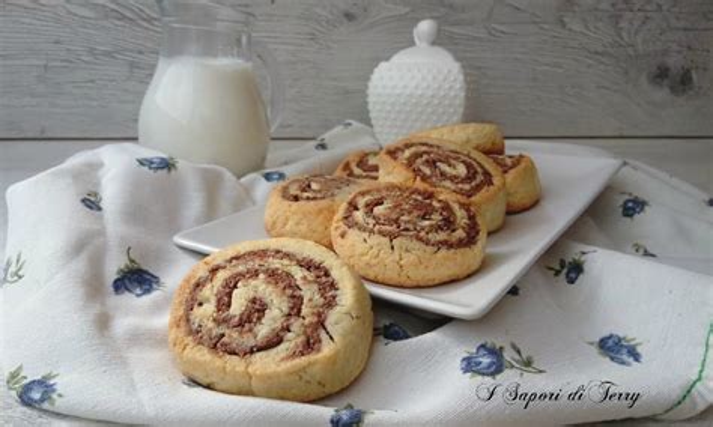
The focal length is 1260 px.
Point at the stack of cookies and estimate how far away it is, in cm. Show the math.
Location: (409, 205)
Opposite edges: (268, 232), (536, 181)
Size in the image = sqrt((536 - 268)**2 + (232 - 181)**2) = 273 px
Actual size ~ 13.2 cm
Distance = focal length * actual size / size in the image = 1260 * 13.2 / 273 = 60.9 cm
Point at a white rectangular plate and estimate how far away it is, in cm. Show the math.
Location: (501, 247)
Opposite edges: (176, 244), (615, 172)
Size in the image = sqrt((615 - 176)**2 + (244 - 172)**2) = 445 px
Actual size ~ 21.9 cm
Distance = focal length * actual size / size in the image = 1260 * 21.9 / 445 = 62.0 cm
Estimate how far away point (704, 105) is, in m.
0.970
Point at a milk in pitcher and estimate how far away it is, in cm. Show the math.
Location: (206, 113)
Opposite edges: (149, 86), (268, 140)
Size in the image = sqrt((268 - 149)**2 + (140 - 86)**2) = 131 px
Actual size ~ 7.5 cm
Distance = focal length * actual size / size in the image = 1260 * 7.5 / 131 = 72.1 cm
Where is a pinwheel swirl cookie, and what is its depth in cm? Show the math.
Location: (273, 321)
Opposite edges: (170, 319), (372, 324)
Size in the image = sqrt((372 - 170)**2 + (324 - 319)**2) = 202 px
Actual size ~ 8.2 cm
Distance = focal length * actual size / size in the image = 1260 * 8.2 / 202 = 51.1 cm
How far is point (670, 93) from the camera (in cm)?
96.2
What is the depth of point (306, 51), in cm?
92.1
